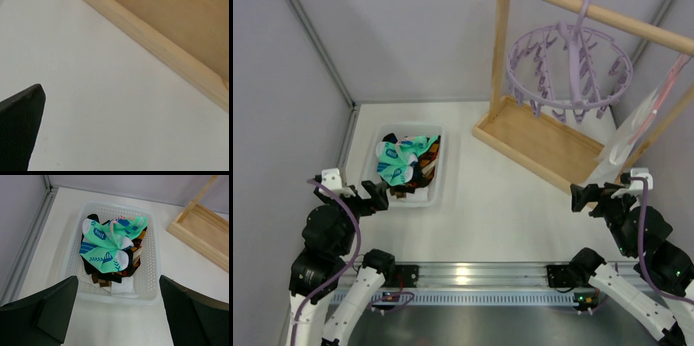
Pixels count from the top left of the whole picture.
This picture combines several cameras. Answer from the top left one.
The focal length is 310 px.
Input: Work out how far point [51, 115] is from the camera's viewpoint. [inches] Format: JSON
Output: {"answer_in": 18.9}
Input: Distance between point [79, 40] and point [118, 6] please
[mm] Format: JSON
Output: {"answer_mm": 95}
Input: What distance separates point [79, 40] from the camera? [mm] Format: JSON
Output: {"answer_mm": 526}
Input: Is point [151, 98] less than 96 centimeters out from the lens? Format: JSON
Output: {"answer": true}
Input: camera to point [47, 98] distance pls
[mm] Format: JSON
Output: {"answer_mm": 493}
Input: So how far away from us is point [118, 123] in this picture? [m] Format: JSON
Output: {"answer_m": 0.450}
